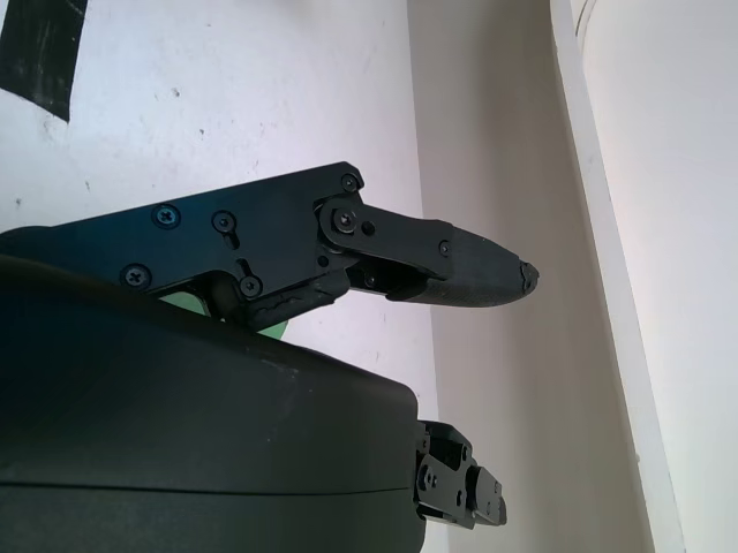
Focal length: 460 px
Q: Depth difference? the spot at (x=685, y=492) vs. the spot at (x=241, y=194). Use centimetres. Answer in a sentence.
A: The distance from the camera to the spot at (x=685, y=492) exceeds that to the spot at (x=241, y=194) by 51.1 cm.
Q: how about the spot at (x=577, y=21), is it farther than 100 cm from the camera
Write 1 for yes and 0 for no.
A: 0
Q: Could you work out the distance between the spot at (x=241, y=194) and the spot at (x=577, y=21), in centimetres? Answer in a sentence.
A: Taking depth into account, the spot at (x=241, y=194) and the spot at (x=577, y=21) are 86.4 cm apart.
Q: For this image, determine the depth of the spot at (x=688, y=61). Use centimetres. Answer in a sentence.
A: The spot at (x=688, y=61) appears at a camera distance of 71.6 cm.
Q: Find the distance between the spot at (x=260, y=175) and the camera. Use centimetres. Answer in a sentence.
A: In this image, the depth of the spot at (x=260, y=175) is roughly 33.8 cm.
Q: What distance separates the spot at (x=655, y=478) from the spot at (x=688, y=61), in centimetres? Answer in a sentence.
A: The spot at (x=655, y=478) and the spot at (x=688, y=61) are 63.7 cm apart.
Q: distance from the spot at (x=685, y=492) to the spot at (x=260, y=175), in centimetres? Answer in a sentence.
A: A straight line from the spot at (x=685, y=492) to the spot at (x=260, y=175) would be 66.1 cm long.
Q: Tell me the distance from the viewpoint to the spot at (x=655, y=478). Use centimetres. Answer in a sentence.
A: Along the camera's viewing axis, the spot at (x=655, y=478) is 49.4 cm out.
